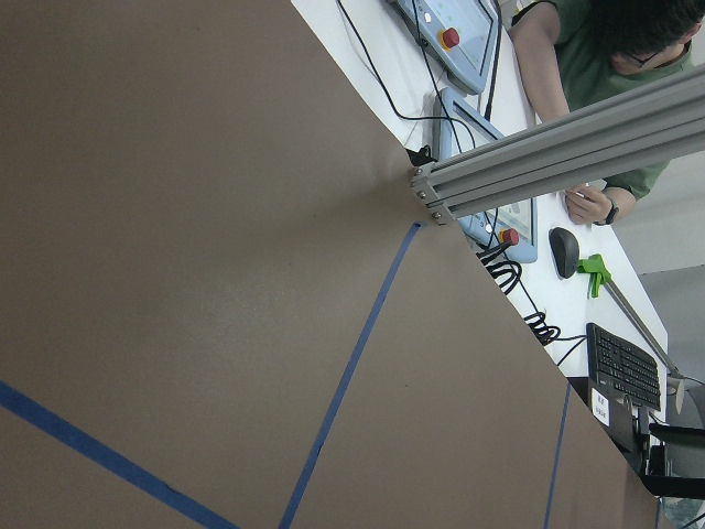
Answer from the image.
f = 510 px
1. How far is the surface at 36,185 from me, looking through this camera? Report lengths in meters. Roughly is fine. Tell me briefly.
The surface at 36,185 sits 0.30 m from the camera.
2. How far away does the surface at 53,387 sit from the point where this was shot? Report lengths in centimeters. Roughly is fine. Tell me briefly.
The depth of the surface at 53,387 is 29 cm.
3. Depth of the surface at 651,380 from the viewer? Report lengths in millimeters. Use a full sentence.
Seen from the camera, the surface at 651,380 lies at a depth of 1326 mm.
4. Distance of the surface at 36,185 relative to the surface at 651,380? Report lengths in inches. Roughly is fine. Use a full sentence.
The distance from the surface at 651,380 to the surface at 36,185 is 57 in.
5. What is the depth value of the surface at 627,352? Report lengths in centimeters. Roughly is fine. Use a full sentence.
Relative to the camera, the surface at 627,352 sits at a depth of 124 cm.
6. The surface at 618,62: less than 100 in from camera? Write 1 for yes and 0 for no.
1
